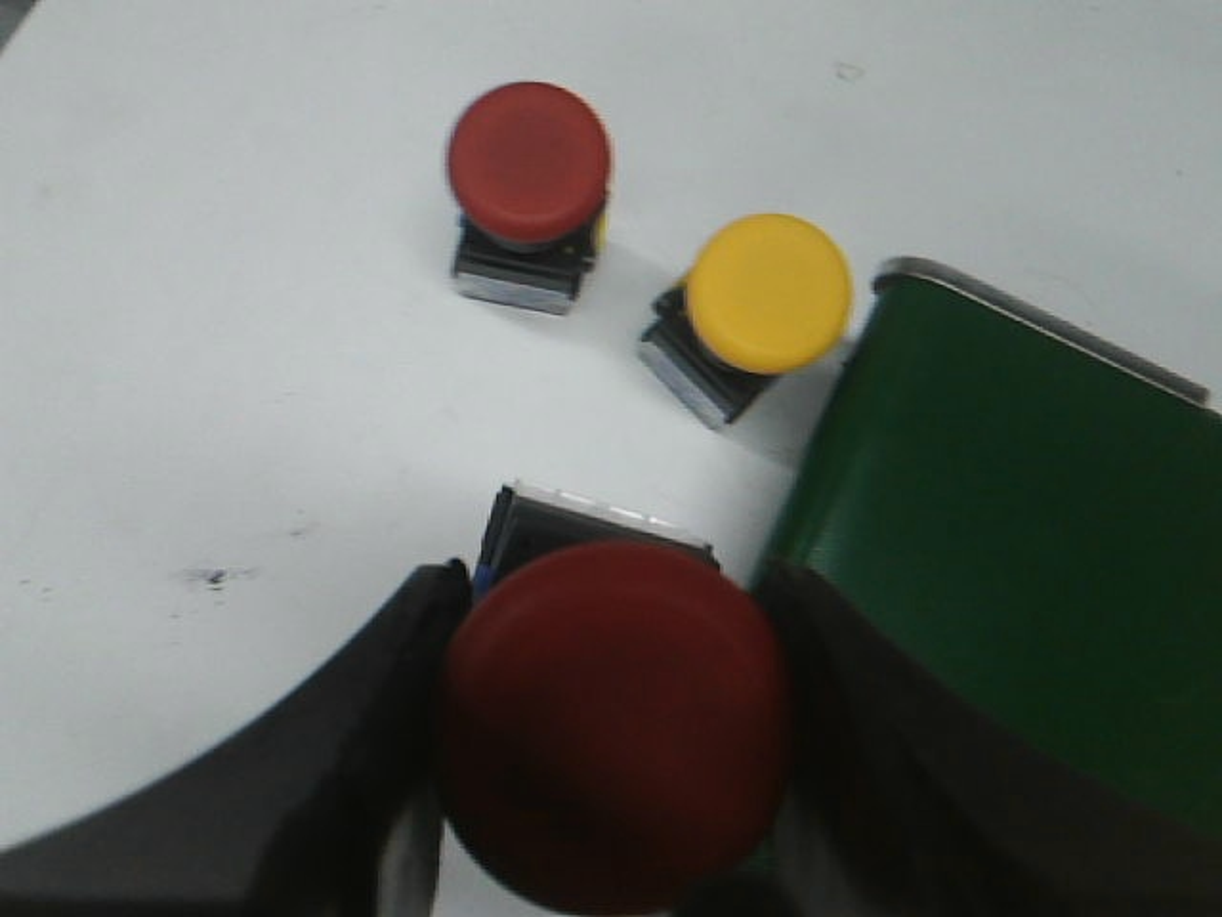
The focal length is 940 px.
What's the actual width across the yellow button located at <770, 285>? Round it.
0.04 metres.
